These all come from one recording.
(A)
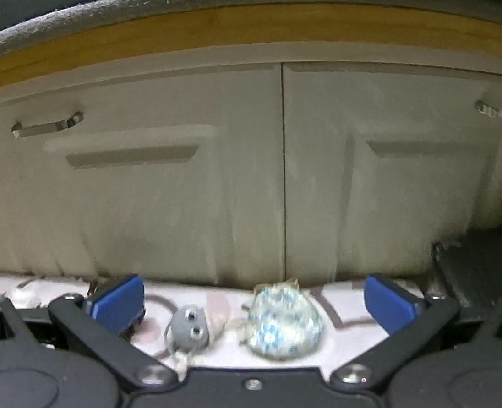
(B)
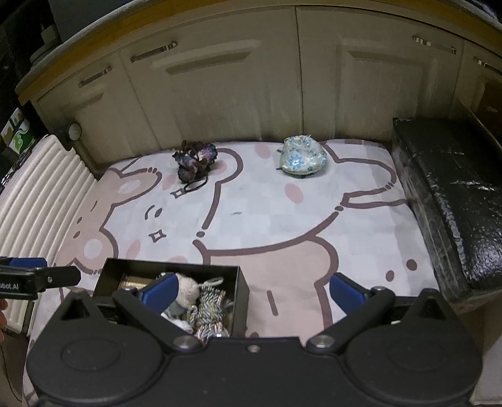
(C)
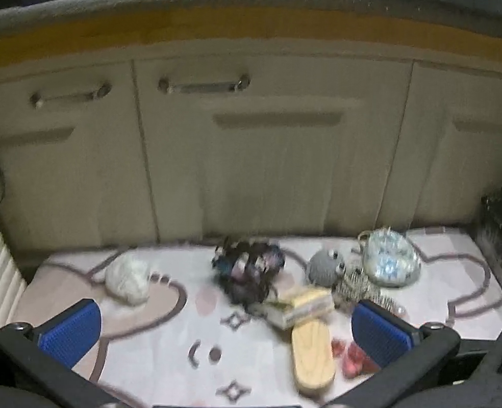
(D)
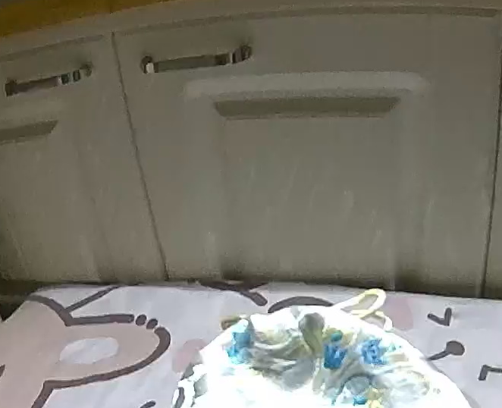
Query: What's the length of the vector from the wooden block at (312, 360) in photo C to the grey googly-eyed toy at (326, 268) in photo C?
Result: approx. 14.1 cm
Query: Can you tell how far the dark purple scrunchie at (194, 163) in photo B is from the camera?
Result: approx. 42.1 cm
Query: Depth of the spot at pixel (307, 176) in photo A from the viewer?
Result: approx. 36.0 cm
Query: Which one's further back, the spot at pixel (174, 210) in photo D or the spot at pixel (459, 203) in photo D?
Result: the spot at pixel (174, 210) in photo D
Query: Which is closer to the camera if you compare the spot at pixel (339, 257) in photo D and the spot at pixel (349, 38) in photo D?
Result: the spot at pixel (349, 38) in photo D
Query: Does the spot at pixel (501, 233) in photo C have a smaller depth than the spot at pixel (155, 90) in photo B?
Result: nope
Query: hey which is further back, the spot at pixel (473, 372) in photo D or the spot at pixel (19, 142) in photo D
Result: the spot at pixel (19, 142) in photo D
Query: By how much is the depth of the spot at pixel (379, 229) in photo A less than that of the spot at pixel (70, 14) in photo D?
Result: 8.4 cm
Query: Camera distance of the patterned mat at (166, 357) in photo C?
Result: approx. 40.9 cm
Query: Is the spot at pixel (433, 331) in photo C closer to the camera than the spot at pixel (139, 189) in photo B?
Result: yep
